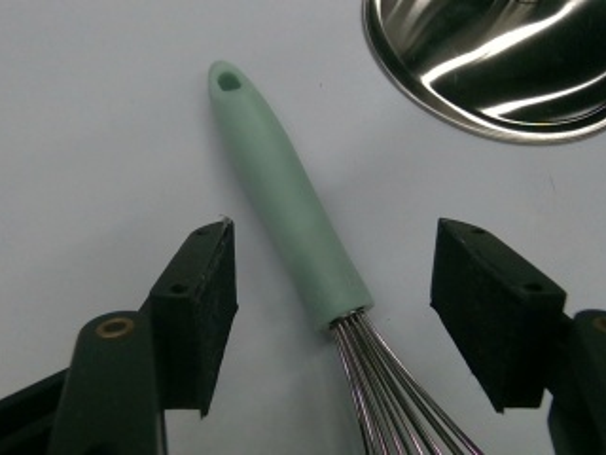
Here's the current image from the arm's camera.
What depth would a depth sensor at the camera report for the surface at column 254, row 179? Answer: It's roughly 15.7 cm from the lens.
Do you see a handle anywhere? Write 1 for yes and 0 for no. Answer: 1
Tell me the distance between the camera and the surface at column 487, row 107. Answer: It's about 19.3 cm away.
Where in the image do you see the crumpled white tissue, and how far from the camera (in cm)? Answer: I can't spot any crumpled white tissue.
